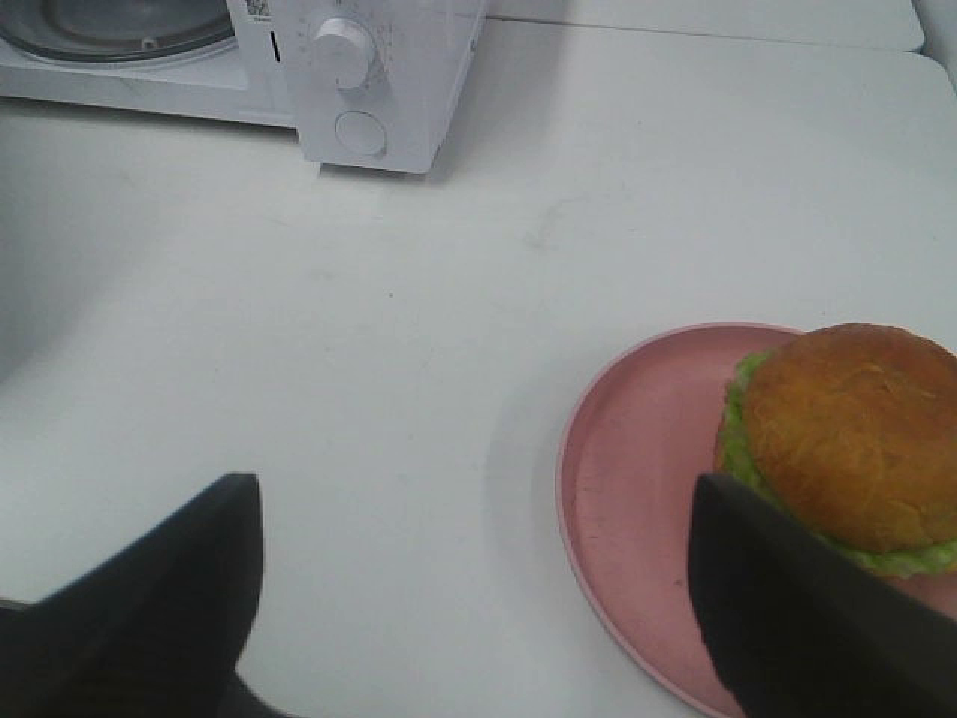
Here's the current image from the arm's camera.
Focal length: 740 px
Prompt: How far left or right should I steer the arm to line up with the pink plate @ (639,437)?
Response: 0.087 metres to the right, approximately.

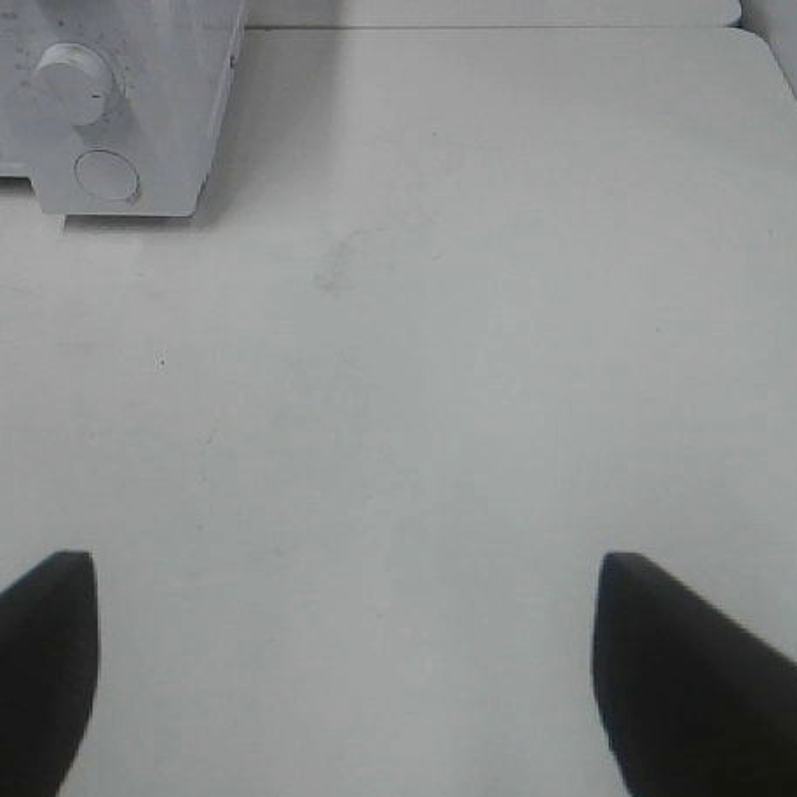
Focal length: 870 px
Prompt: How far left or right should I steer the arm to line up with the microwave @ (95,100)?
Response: 0.120 metres to the left, approximately.

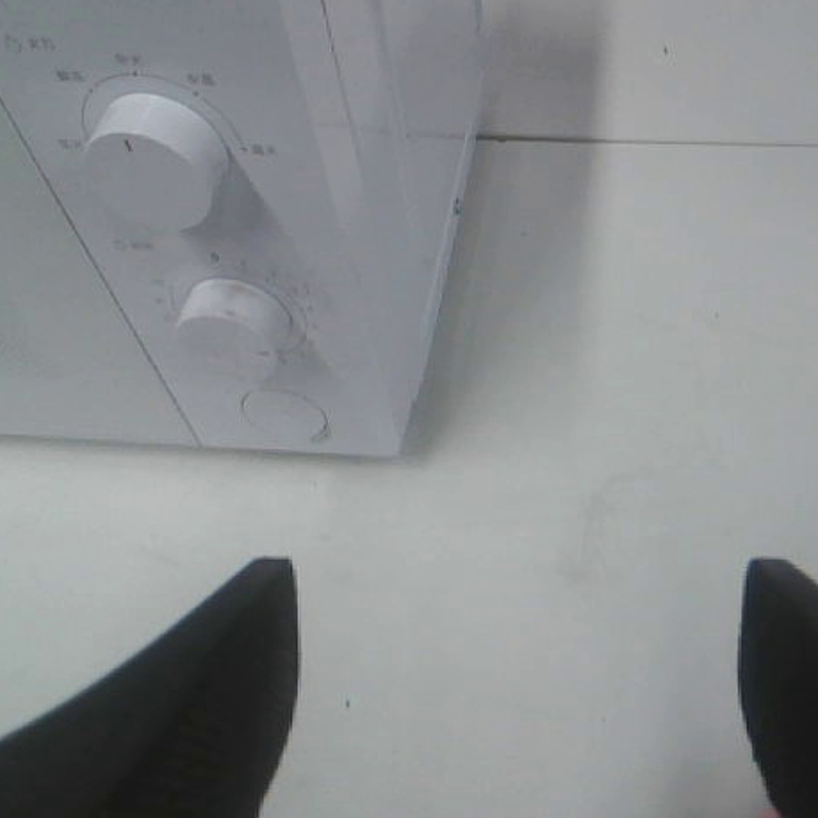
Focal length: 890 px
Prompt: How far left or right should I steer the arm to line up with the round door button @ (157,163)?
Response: 0.099 metres to the left, approximately.

